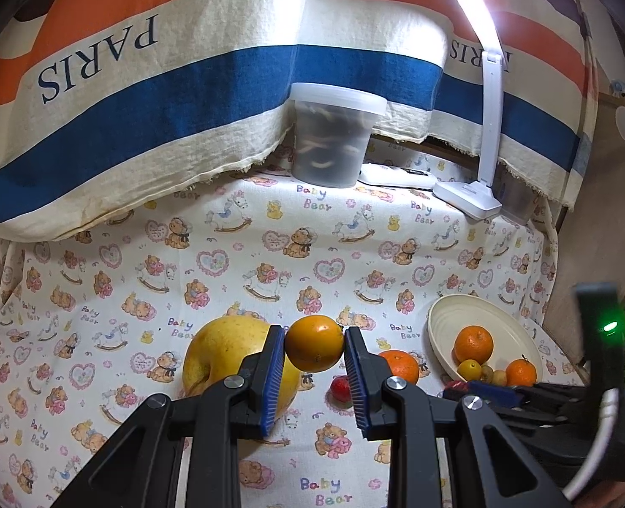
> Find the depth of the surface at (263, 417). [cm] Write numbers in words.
six centimetres
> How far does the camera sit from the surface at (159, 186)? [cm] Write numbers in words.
nineteen centimetres
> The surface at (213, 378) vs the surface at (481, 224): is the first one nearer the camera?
yes
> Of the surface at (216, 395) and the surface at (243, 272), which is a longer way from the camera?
the surface at (243, 272)
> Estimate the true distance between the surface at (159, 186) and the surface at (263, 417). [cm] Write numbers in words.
twenty centimetres
